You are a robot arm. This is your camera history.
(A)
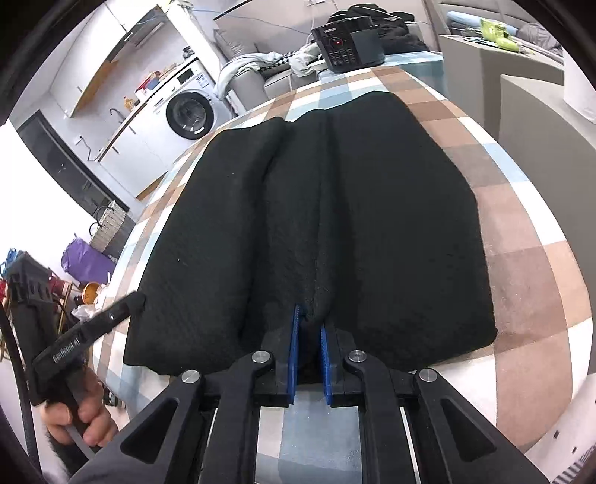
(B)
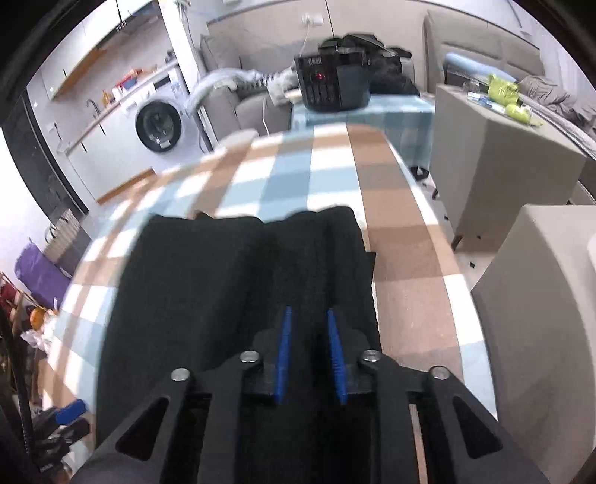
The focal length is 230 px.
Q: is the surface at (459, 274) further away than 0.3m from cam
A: No.
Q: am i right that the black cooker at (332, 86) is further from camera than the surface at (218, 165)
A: Yes.
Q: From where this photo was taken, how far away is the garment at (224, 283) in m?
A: Its depth is about 0.157m.
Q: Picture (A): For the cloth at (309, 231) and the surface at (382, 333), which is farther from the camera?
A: The more distant is the cloth at (309, 231).
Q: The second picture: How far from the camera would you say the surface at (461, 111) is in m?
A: About 0.443m.
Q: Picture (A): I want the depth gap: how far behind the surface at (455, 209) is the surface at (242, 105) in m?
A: Looks like 1.351m.
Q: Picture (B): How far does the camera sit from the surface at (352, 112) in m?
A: 0.768m.
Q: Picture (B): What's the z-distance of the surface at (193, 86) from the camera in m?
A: Close to 1.284m.
